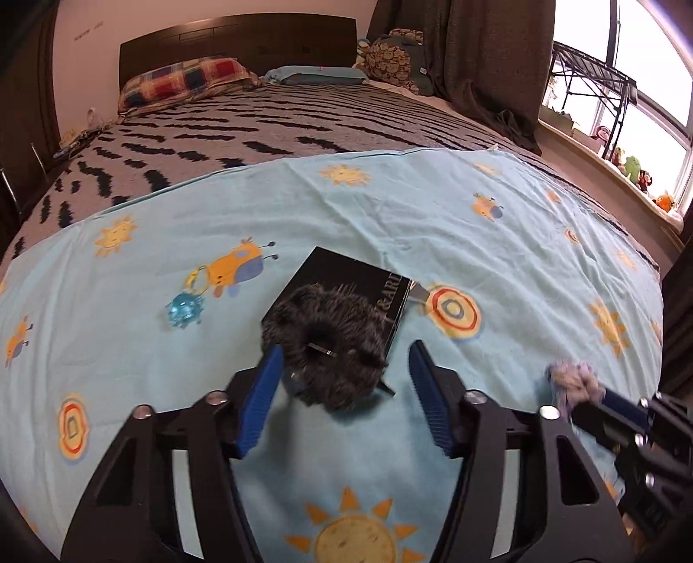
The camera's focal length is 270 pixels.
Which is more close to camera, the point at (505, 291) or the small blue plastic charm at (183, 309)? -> The small blue plastic charm at (183, 309).
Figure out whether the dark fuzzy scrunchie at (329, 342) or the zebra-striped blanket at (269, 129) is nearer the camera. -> The dark fuzzy scrunchie.
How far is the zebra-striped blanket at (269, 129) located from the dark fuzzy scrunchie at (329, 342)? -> 484 millimeters.
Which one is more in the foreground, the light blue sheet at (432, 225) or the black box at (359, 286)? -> The black box.
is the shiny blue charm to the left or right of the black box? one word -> left
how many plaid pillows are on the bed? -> just one
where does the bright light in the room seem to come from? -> the window on the right
